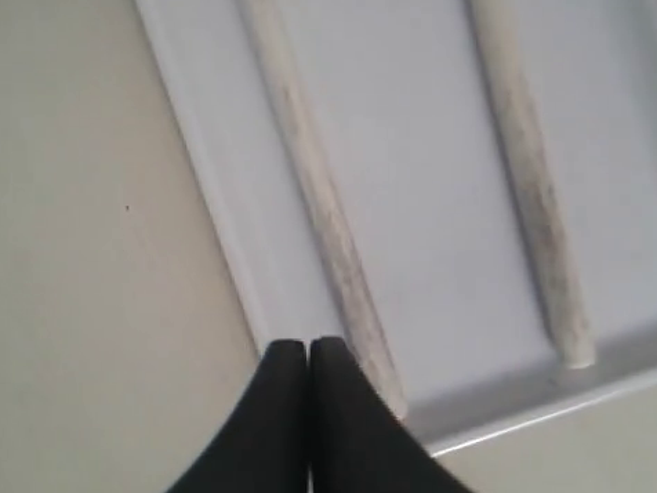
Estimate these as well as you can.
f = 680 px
lens-to-surface at (243, 102) distance: 27.9 cm
3D dist the surface at (391, 397) to the surface at (124, 250): 12.9 cm
the surface at (177, 109) / the surface at (77, 435) distance: 14.6 cm
measured depth of the surface at (195, 232): 28.7 cm
